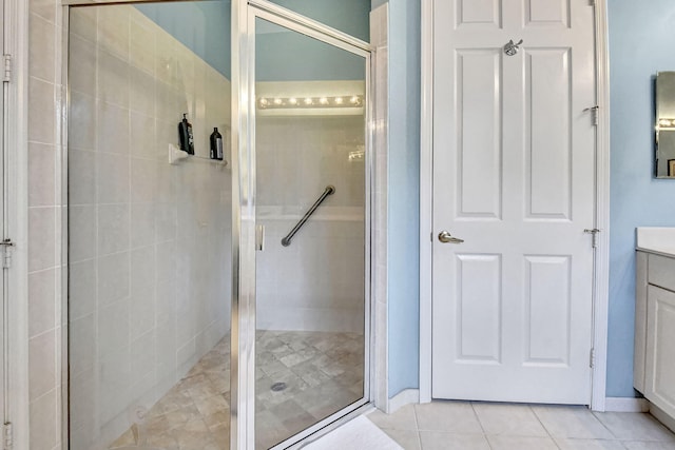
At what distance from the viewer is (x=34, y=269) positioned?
1.09 metres

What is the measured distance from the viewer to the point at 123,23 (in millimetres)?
1360

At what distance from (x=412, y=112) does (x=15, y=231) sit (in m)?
1.73

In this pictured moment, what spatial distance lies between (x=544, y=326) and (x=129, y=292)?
2.13 m

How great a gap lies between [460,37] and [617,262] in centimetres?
144

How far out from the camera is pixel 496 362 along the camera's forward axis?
1664 mm

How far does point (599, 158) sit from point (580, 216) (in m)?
0.31

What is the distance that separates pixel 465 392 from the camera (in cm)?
167

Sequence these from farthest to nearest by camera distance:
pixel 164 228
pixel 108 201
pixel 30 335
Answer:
pixel 164 228 > pixel 108 201 > pixel 30 335

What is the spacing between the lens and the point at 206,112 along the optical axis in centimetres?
164

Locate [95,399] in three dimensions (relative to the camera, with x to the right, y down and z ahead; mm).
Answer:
(-1050, 759, 1331)

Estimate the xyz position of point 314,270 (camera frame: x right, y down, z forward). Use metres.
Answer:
(-0.14, 0.29, 1.95)

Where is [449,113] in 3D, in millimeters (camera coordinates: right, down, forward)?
(598, -595, 1635)

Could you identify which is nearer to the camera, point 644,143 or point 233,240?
point 233,240

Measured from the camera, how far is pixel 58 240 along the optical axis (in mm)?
1170

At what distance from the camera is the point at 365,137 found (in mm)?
1669

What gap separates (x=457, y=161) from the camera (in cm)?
165

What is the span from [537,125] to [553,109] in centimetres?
11

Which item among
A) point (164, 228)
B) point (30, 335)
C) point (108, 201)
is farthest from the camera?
point (164, 228)

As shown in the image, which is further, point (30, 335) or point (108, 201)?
point (108, 201)

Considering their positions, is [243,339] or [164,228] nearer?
[243,339]

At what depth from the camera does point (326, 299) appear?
194 cm

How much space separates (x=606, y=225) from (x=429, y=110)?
1086mm
